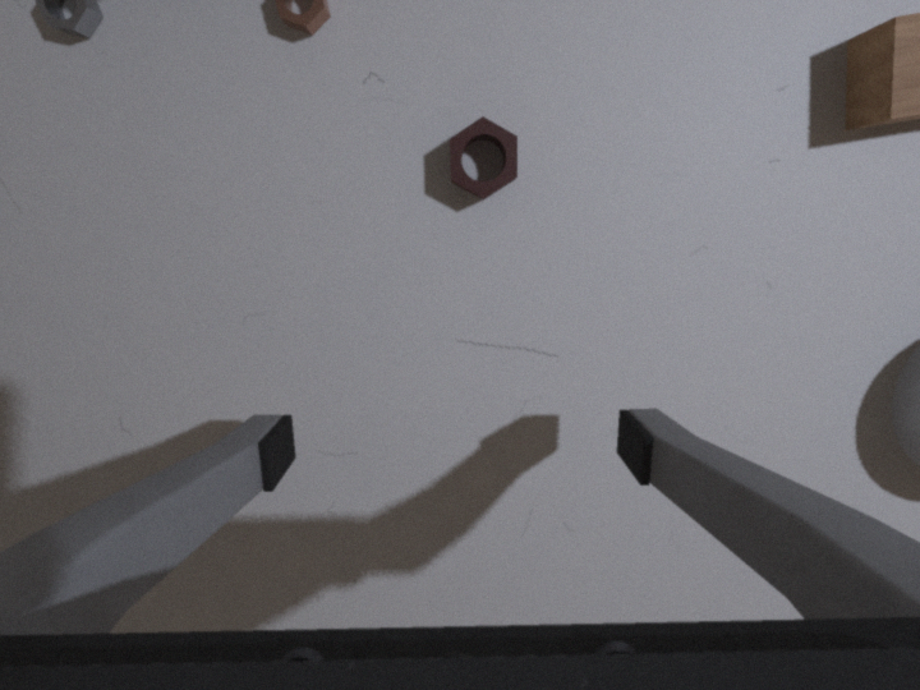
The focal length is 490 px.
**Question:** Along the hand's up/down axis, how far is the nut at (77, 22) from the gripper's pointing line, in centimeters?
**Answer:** up by 11.2 centimeters

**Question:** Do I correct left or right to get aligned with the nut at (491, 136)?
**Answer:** right

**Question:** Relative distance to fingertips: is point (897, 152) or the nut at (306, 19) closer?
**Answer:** the nut at (306, 19)

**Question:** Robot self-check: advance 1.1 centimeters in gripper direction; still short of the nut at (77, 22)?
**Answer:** yes

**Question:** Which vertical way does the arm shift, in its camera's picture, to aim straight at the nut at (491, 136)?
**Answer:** up

